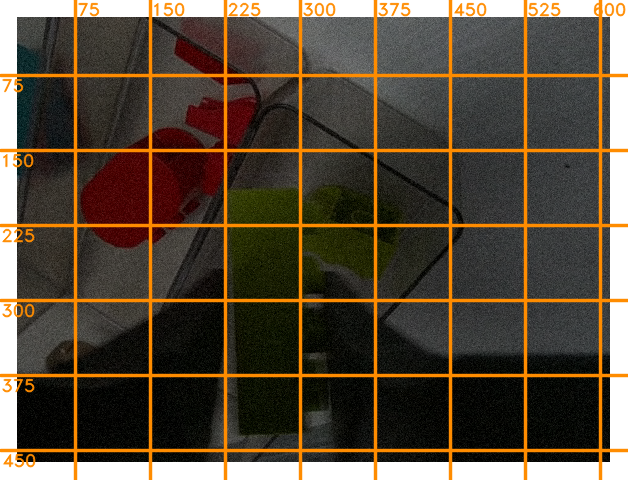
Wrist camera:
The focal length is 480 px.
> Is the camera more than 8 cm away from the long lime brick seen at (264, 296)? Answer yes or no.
Yes
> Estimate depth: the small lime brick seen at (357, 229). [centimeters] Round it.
21 cm
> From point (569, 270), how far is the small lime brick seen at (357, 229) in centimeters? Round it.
10 cm
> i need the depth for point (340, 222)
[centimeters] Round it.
21 cm
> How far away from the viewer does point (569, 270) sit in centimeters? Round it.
22 cm
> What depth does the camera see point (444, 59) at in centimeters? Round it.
19 cm
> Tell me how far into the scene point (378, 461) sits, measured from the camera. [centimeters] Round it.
6 cm
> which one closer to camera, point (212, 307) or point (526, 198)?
Point (212, 307)
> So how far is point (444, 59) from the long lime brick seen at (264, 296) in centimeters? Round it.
12 cm
